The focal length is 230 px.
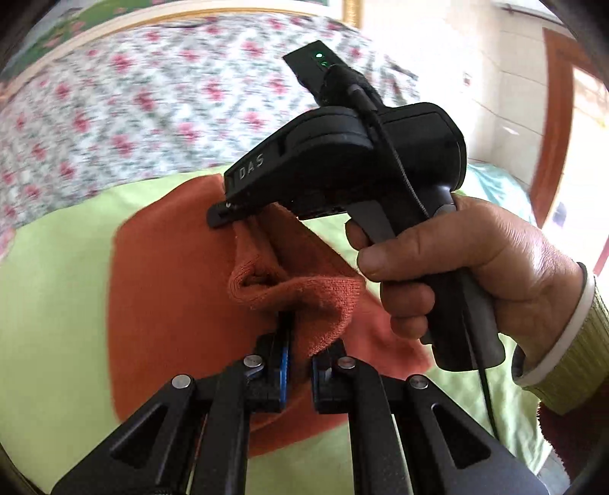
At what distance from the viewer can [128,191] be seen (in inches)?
14.79

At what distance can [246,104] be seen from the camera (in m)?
0.452

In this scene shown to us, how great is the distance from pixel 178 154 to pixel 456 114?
1.347 m

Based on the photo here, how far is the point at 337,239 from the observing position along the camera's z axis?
0.337m

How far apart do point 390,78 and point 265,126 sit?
46.8 centimetres

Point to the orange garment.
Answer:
[160,305]

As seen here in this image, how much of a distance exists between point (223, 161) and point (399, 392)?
1.755ft

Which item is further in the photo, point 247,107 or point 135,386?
point 247,107

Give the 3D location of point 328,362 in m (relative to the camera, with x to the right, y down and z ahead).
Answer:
(0.010, 0.040, 0.079)

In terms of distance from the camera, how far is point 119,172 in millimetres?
383

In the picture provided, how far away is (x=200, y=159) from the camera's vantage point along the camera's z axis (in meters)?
0.457

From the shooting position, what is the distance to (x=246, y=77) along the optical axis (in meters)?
0.420

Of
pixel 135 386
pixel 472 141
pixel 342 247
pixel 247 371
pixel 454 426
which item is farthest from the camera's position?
pixel 472 141

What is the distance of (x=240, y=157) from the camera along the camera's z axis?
1.641ft

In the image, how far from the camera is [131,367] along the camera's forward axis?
0.419 feet

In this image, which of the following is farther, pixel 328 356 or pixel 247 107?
pixel 247 107

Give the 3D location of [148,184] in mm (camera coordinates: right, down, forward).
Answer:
(-315, -143, 397)

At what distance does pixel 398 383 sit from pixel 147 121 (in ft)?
1.820
